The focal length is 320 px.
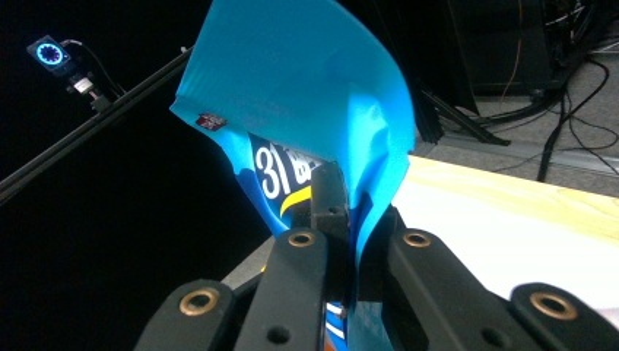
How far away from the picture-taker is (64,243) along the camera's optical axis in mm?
1007

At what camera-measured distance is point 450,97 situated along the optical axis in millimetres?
1422

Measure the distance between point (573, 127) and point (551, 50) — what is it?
330 mm

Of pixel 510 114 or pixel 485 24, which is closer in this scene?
pixel 485 24

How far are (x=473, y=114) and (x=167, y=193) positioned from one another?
4.496ft

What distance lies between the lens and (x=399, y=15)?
1.304 meters

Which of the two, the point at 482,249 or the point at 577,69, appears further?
the point at 577,69

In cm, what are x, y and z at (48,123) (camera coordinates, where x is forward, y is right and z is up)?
(92.4, -76.3, 15.1)

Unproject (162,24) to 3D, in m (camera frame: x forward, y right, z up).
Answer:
(1.017, -0.472, 0.486)

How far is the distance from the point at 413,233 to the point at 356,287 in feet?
0.066

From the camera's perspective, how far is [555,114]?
4.438ft

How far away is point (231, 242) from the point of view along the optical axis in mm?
1313

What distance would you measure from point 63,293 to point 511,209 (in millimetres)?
1291

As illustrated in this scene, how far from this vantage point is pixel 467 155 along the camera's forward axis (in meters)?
1.436

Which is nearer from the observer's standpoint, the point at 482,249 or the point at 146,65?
the point at 482,249

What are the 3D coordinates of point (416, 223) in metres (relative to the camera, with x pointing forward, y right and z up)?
(0.492, 0.167, -0.074)

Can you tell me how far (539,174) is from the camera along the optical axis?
1.176 metres

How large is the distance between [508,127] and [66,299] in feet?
6.108

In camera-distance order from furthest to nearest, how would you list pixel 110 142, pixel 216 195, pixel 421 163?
1. pixel 216 195
2. pixel 110 142
3. pixel 421 163

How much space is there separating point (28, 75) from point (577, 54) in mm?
2053

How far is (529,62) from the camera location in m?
1.297

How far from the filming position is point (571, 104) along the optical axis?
4.443ft

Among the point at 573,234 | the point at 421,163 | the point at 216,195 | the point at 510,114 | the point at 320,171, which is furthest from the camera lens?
the point at 510,114
